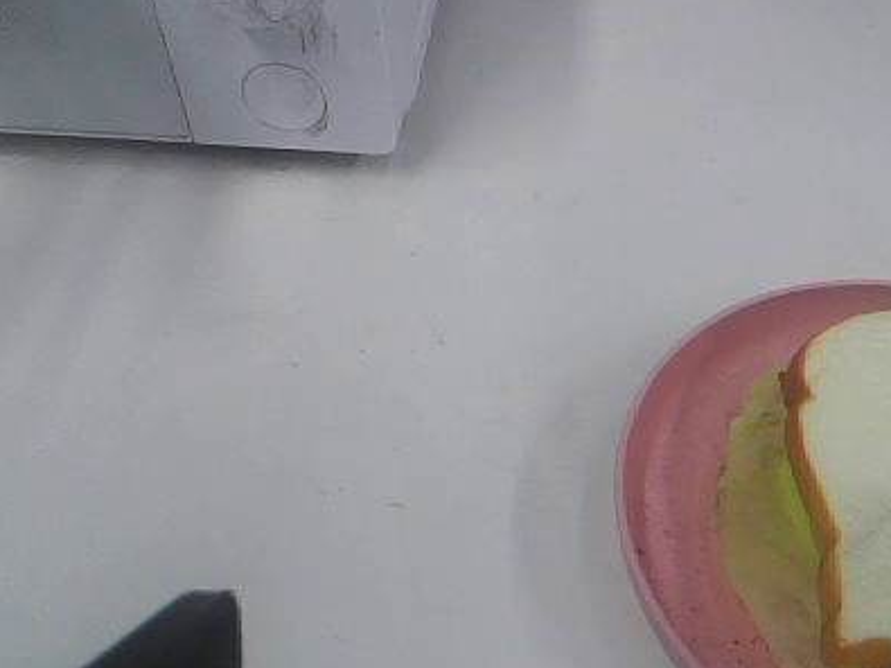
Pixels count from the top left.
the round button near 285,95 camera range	19.4 inches.
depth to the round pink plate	16.6 inches.
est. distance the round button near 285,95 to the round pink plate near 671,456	9.2 inches.
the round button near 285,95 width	1.4 inches.
